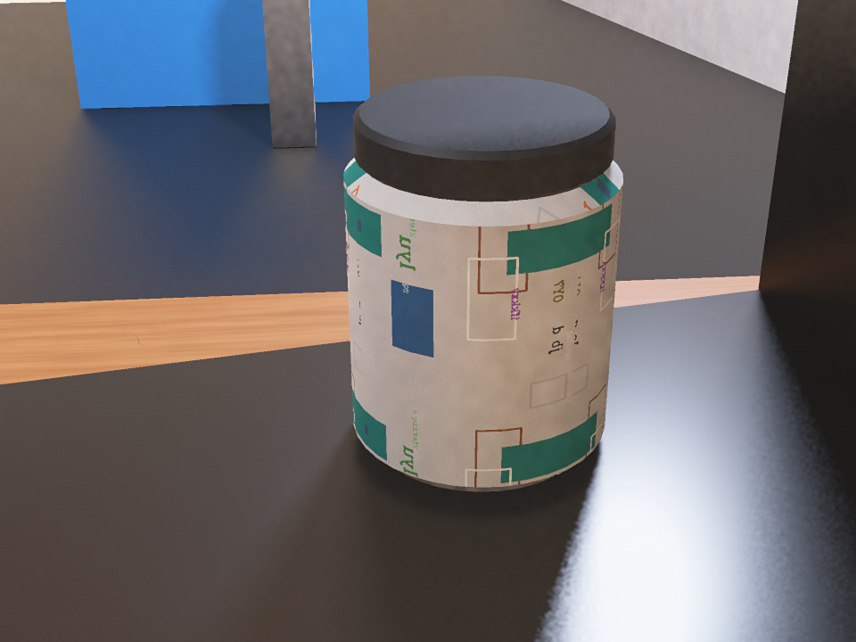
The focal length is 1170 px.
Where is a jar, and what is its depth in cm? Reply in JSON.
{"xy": [481, 277], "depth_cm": 33.2}
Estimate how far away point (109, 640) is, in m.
0.314
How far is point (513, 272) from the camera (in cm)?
33.2
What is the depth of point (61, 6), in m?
4.520
